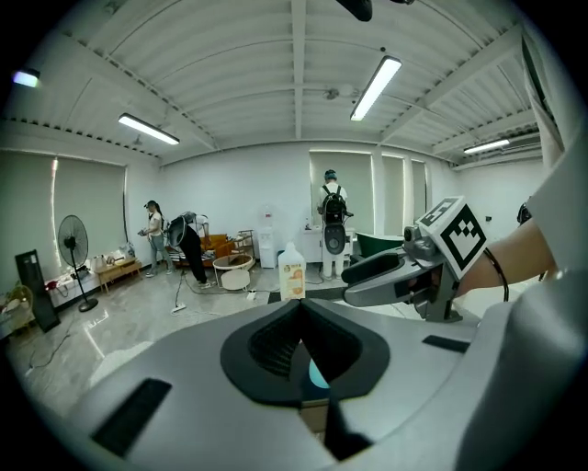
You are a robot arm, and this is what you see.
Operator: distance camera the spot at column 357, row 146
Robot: Roughly 2.81 m.
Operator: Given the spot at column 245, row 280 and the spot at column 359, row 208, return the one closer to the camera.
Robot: The spot at column 245, row 280.
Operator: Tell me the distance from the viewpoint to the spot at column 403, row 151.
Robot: Roughly 2.79 m.
